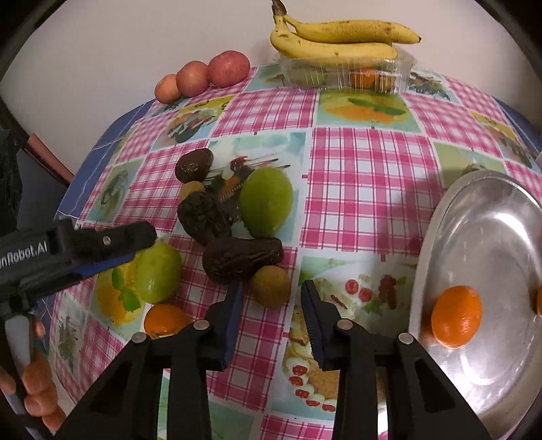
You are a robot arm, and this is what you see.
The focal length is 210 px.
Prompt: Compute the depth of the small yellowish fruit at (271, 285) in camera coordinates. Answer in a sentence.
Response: The range from the camera to the small yellowish fruit at (271, 285) is 12.2 cm.

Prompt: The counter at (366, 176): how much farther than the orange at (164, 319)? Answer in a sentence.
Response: Behind the orange at (164, 319), at a greater camera distance, sits the counter at (366, 176), by 3.6 cm.

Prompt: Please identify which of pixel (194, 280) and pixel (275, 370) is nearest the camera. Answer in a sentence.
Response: Looking at pixel (194, 280) and pixel (275, 370), what sits nearer the lens is pixel (275, 370).

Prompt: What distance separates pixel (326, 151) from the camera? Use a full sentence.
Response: The distance from the camera to pixel (326, 151) comes out to 17.3 cm.

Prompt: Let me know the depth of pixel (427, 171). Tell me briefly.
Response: The range from the camera to pixel (427, 171) is 13.8 cm.

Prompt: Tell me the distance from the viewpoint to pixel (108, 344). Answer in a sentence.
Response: Seen from the camera, pixel (108, 344) lies at a depth of 15.3 cm.

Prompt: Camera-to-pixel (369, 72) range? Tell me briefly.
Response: The distance from the camera to pixel (369, 72) is 18.1 cm.

